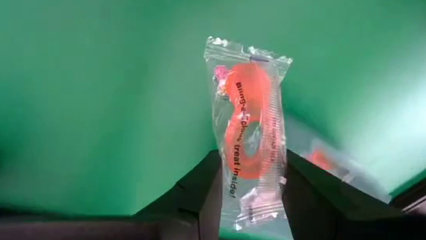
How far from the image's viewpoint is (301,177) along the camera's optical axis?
0.078 metres

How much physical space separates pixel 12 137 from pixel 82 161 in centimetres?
5.6

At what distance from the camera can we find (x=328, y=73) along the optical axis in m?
0.208

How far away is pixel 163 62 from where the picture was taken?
0.612 feet

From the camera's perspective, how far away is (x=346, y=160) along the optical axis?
274 mm

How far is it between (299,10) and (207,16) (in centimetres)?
6.3

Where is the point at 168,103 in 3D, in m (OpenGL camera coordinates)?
(-0.035, 0.013, -0.209)

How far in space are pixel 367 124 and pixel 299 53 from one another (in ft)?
0.399

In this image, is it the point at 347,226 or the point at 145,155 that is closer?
the point at 347,226

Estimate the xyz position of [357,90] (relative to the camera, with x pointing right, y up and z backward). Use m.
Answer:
(0.128, 0.027, -0.222)

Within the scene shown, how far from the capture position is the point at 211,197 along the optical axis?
2.82 inches

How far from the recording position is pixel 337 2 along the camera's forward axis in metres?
0.172

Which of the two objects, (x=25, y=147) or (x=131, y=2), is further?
(x=25, y=147)

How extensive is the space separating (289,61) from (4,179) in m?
0.275

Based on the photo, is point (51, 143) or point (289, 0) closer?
point (289, 0)

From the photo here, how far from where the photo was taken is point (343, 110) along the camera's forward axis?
235mm

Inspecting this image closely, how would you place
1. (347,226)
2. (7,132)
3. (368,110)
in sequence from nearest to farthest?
1. (347,226)
2. (7,132)
3. (368,110)

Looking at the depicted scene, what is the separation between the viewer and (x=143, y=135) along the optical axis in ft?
0.748

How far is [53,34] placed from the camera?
167 mm

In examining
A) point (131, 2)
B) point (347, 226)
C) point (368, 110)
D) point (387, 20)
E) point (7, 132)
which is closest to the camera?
point (347, 226)

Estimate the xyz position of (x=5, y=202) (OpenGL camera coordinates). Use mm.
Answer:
(-208, -82, -261)

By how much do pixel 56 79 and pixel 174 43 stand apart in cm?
8.8

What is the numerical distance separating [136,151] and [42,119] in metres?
0.078
